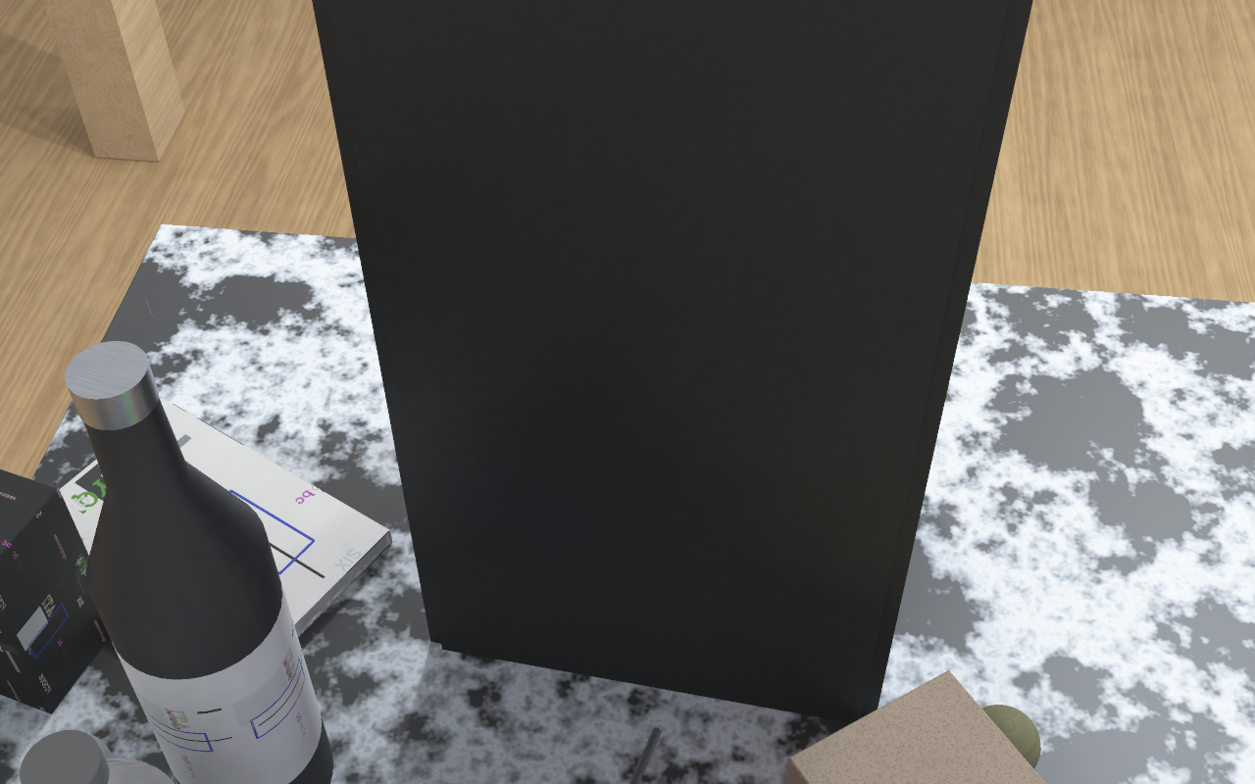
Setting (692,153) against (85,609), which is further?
(85,609)

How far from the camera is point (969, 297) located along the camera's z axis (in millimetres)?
1009

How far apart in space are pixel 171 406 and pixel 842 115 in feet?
1.844

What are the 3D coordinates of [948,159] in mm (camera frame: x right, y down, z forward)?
(111, -81, 513)

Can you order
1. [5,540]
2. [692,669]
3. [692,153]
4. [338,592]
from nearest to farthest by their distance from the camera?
[692,153]
[5,540]
[692,669]
[338,592]

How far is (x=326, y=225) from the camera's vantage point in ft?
7.423

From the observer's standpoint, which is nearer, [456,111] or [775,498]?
[456,111]

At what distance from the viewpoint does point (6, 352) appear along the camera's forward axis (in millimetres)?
2080

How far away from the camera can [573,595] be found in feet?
2.472

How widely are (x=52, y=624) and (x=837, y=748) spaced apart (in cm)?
40.7

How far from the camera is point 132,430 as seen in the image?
0.554 meters

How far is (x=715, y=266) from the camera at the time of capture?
57.2 cm

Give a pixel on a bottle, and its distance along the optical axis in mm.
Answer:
[191,594], 602 mm

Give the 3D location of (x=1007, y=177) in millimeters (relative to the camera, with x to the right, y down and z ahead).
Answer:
(598, -337, 2330)

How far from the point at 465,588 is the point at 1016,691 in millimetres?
301

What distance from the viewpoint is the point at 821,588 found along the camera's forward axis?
27.78 inches

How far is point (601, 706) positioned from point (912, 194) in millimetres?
375

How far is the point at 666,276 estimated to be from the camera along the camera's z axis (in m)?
0.581
